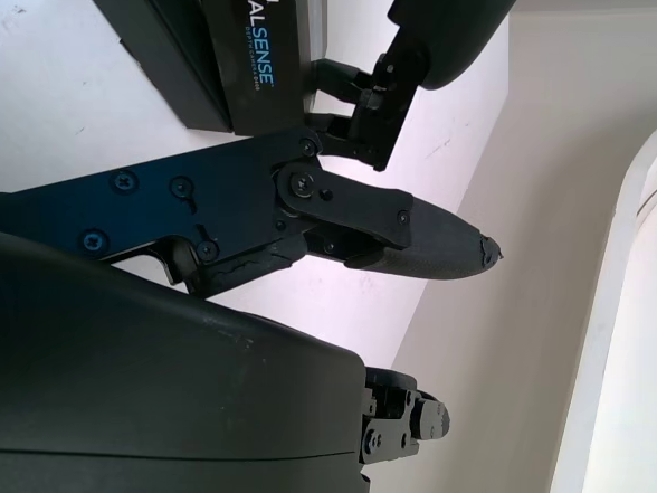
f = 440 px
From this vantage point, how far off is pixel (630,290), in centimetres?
92.3 centimetres.

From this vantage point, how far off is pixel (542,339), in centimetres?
85.2 centimetres.

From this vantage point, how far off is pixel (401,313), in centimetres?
76.5 centimetres.

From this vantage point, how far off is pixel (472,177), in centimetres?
99.5 centimetres.

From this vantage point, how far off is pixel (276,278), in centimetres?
38.8 centimetres.

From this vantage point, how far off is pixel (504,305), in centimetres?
88.3 centimetres.

